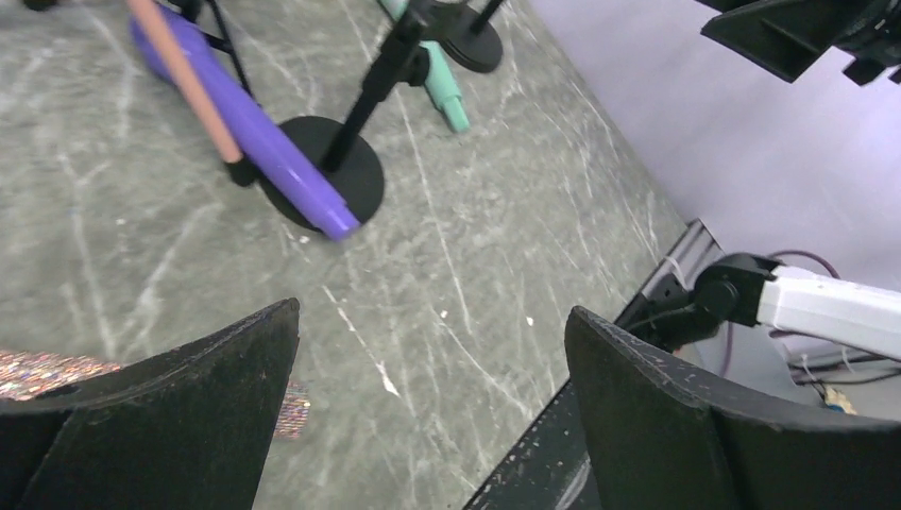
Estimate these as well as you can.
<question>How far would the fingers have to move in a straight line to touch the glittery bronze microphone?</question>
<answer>around 22.9 cm</answer>
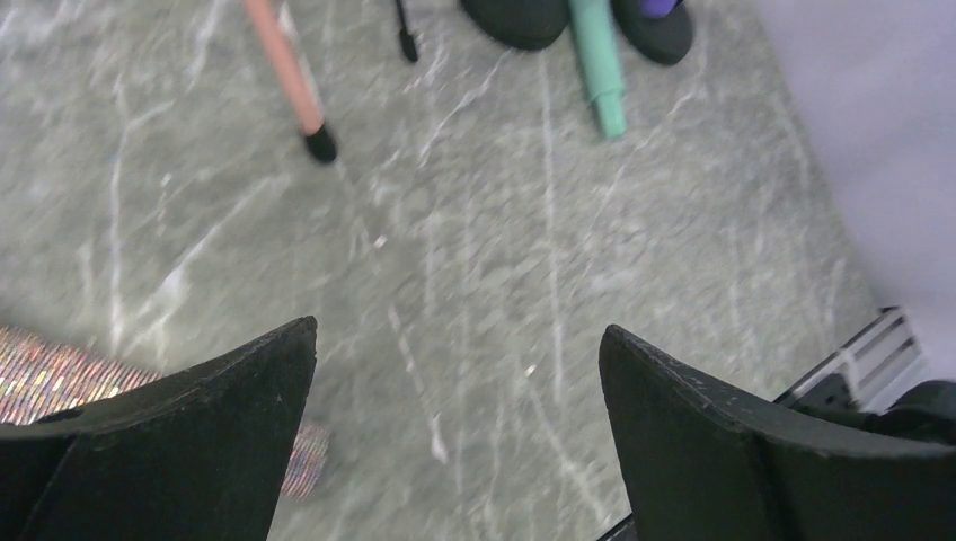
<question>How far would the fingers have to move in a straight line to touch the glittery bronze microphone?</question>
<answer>around 18.7 cm</answer>
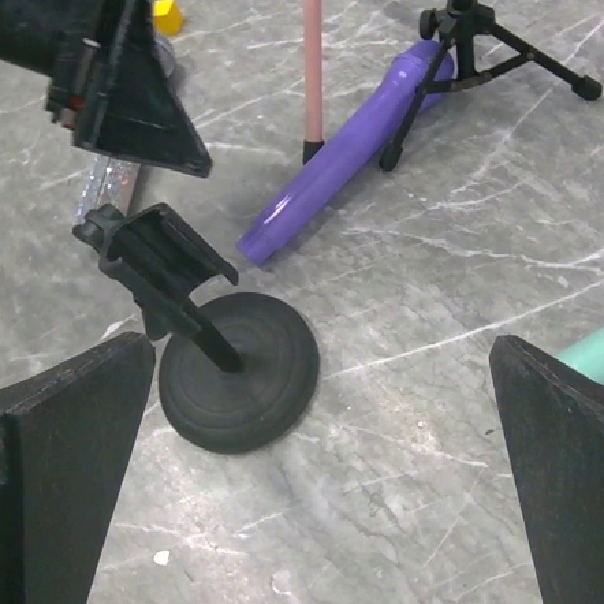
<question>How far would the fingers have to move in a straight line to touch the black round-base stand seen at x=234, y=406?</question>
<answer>around 26.0 cm</answer>
